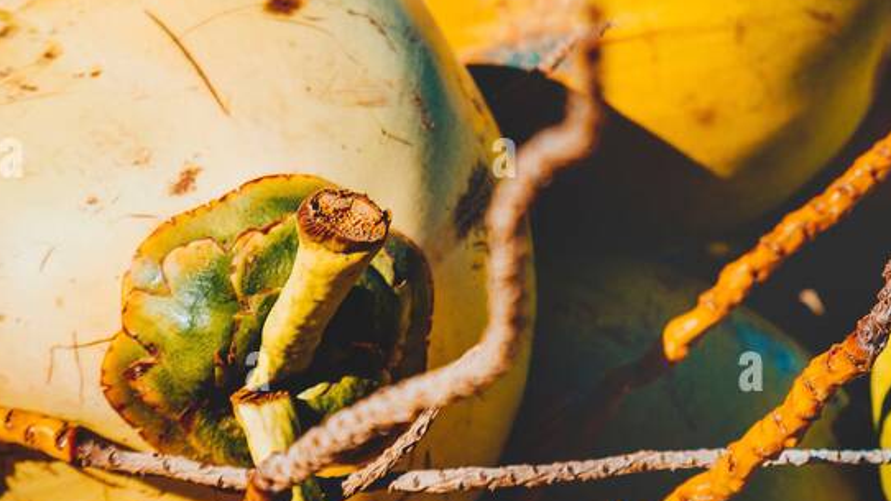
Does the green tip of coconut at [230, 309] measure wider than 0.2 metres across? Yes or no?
No
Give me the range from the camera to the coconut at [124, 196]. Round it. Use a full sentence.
The distance between the lens and the coconut at [124, 196] is 0.69 metres.
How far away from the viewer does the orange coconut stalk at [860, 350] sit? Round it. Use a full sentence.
The orange coconut stalk at [860, 350] appears at a camera distance of 0.67 metres.
